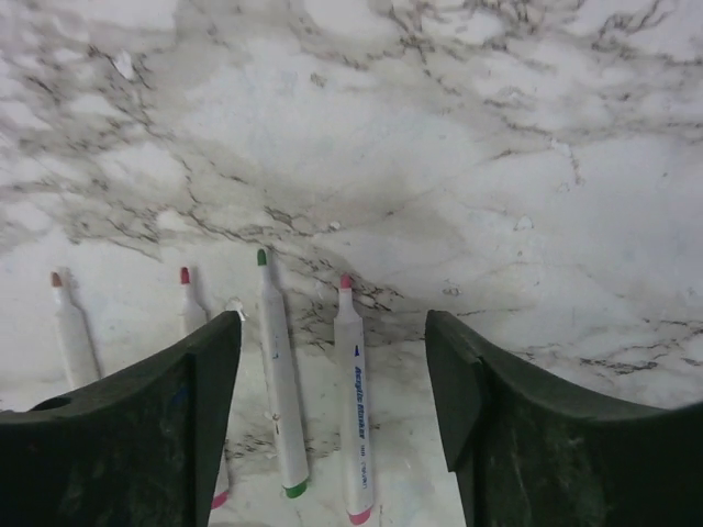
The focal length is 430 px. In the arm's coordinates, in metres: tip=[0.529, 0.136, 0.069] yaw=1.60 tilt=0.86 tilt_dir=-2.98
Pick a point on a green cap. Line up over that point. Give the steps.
Green cap: pixel (291, 493)
Where the gripper would land: (350, 304)
Error right in the picture: about -0.027 m
Error up in the picture: about -0.085 m
Picture right, in the arm's axes = (cos(yaw), sin(yaw)) = (cos(1.60), sin(1.60)) = (-0.029, 1.000)
Picture up, in the arm's axes = (-sin(yaw), cos(yaw)) = (-1.000, -0.029)
Move = error right * picture right + error up * picture up = -0.027 * (-0.029, 1.000) + (-0.085) * (-1.000, -0.029) = (0.086, -0.025) m
Target = tip + move = (0.529, 0.136) + (0.086, -0.025) = (0.615, 0.111) m
Distance to move = sqrt(0.086^2 + (-0.025)^2) = 0.090 m
Lined up already (within 0.02 m)? 0.090 >= 0.02, so no
